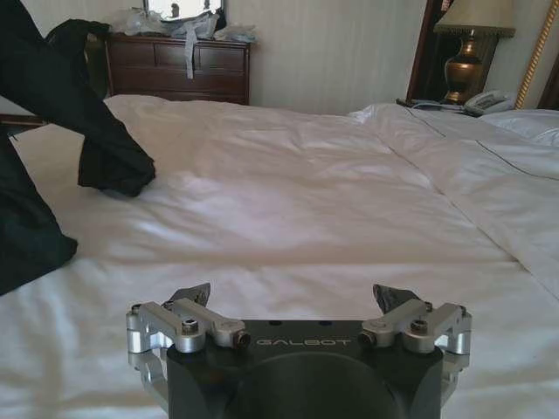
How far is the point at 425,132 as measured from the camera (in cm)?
103.5

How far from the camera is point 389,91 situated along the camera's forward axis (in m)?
3.425

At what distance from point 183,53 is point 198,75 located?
19.7 cm

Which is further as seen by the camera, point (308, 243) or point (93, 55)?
point (93, 55)

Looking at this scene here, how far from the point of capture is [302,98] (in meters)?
3.428

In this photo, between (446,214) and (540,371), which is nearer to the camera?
(540,371)

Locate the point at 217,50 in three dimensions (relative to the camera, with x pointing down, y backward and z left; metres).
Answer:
(-1.313, -2.765, 0.476)

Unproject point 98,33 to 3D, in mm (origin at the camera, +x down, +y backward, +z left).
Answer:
(-1364, -2592, 1356)

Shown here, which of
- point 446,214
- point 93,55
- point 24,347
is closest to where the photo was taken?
point 24,347

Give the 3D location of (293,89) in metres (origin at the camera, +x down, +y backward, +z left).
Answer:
(-1.214, -3.391, -0.181)

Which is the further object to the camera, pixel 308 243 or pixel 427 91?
pixel 427 91

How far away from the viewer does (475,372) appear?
0.318m

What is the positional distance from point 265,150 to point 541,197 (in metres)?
0.608

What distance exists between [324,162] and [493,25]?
5.750 ft

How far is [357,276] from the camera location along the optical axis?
17.09 inches

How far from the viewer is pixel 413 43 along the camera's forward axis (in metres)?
3.241

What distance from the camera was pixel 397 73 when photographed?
335.7 centimetres

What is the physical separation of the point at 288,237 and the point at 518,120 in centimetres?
139.0

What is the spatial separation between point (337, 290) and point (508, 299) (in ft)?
0.674

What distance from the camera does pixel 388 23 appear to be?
10.370 ft

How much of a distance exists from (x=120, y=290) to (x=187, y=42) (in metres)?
2.761

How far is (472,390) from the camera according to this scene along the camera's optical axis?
301 mm

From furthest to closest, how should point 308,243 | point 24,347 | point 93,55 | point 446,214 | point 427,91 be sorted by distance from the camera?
point 427,91
point 93,55
point 446,214
point 308,243
point 24,347
